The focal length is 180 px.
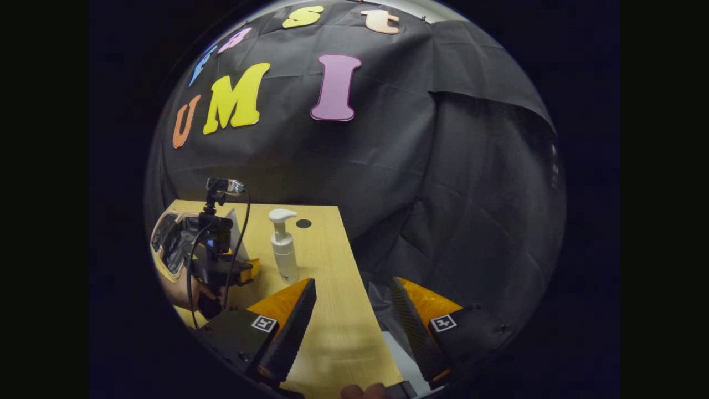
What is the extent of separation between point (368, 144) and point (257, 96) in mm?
548

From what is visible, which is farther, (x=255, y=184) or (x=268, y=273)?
(x=255, y=184)

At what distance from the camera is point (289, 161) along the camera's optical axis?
0.71 metres

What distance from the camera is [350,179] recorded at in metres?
0.80

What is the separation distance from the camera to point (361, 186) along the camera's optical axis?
0.83 metres

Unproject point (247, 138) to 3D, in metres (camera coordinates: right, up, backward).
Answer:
(-0.439, 0.372, -0.606)

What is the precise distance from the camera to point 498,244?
0.50 m

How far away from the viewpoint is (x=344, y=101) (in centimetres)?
60.1

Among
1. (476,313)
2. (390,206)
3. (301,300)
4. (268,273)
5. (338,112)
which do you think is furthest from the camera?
(390,206)

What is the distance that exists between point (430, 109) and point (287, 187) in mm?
790

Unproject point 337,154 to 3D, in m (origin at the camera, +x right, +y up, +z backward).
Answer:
(-0.065, 0.296, -0.731)

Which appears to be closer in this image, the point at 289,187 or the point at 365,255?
the point at 289,187

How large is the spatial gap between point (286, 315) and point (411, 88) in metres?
0.95

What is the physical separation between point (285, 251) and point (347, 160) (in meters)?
0.54

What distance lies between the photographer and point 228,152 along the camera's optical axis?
24.12 inches

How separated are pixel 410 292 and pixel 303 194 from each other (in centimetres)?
75.4

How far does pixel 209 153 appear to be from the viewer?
0.58 meters

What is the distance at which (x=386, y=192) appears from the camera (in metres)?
0.87

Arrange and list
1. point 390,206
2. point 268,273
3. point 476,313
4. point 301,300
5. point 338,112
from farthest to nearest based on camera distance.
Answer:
point 390,206 > point 338,112 > point 268,273 > point 301,300 > point 476,313

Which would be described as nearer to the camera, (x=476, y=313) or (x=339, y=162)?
(x=476, y=313)

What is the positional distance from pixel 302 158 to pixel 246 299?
2.061ft

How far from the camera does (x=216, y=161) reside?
0.61 m

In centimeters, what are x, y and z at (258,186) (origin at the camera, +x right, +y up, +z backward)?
(-42.0, 15.4, -73.3)
